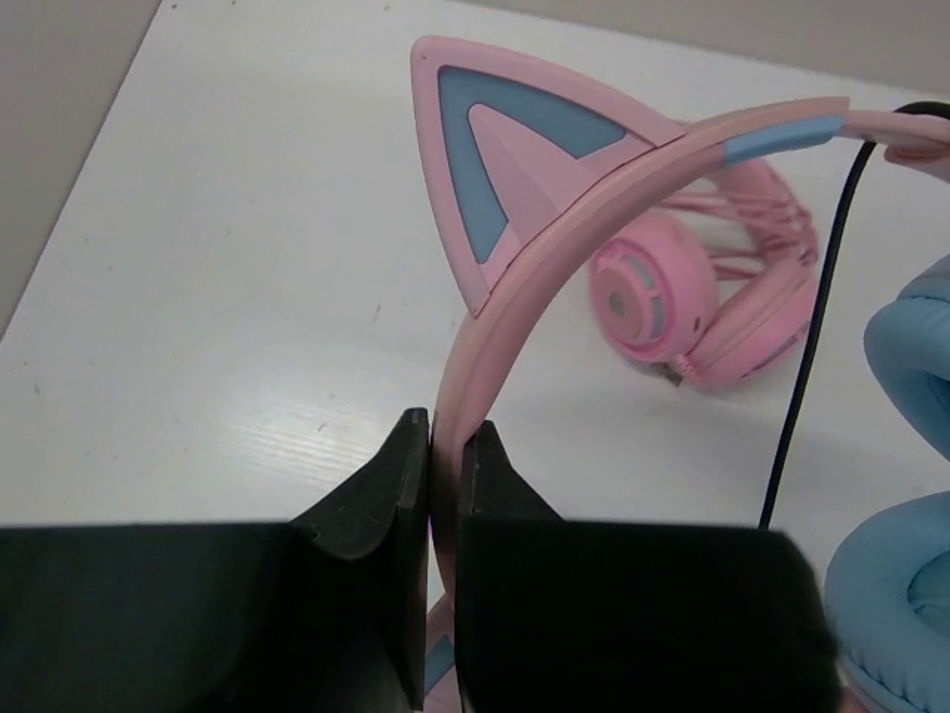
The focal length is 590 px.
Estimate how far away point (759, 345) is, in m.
0.375
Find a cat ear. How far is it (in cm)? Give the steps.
Position in the image: (520, 132)
Endpoints: (420, 41), (566, 209)
Apparent span = √((566 − 420)² + (209 − 41)²) = 223 px
Actual span ≈ 4.0 cm
Distance from the camera = focal length × actual span ÷ apparent span = 590 × 4.0 ÷ 223 = 10.6 cm
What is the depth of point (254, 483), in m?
0.454
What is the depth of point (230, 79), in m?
0.544
